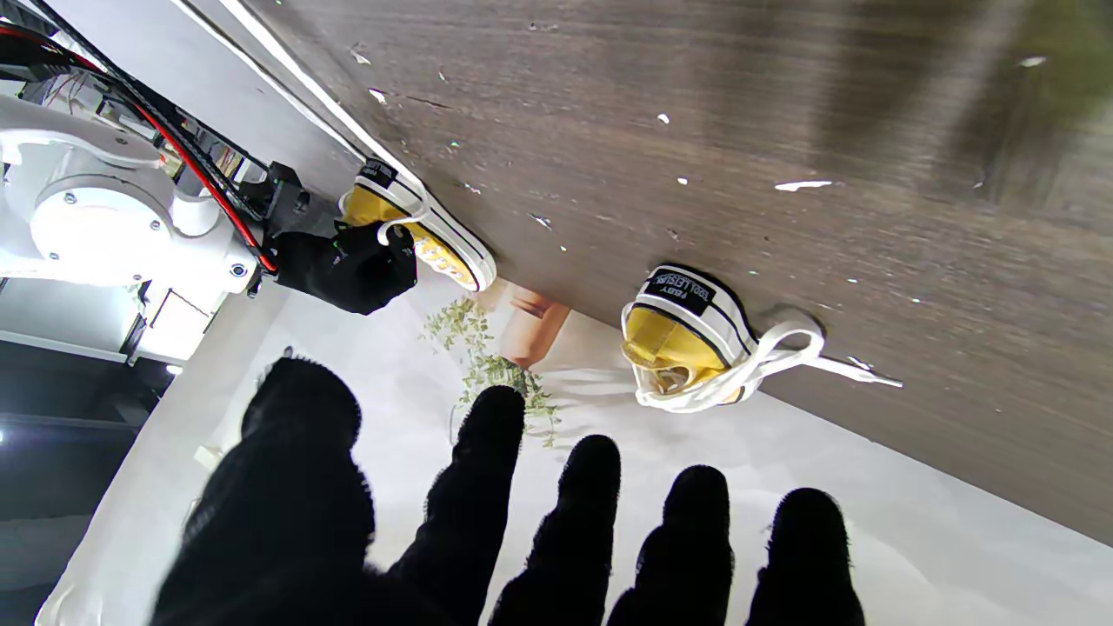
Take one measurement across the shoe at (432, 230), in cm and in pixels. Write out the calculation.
Physical size: about 16.9 cm
Edge pixels: (354, 186), (495, 266)
Apparent size = sqrt((495 - 354)^2 + (266 - 186)^2) = 162 px
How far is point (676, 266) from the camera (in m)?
0.306
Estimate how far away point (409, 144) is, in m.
0.361
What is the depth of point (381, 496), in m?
0.744
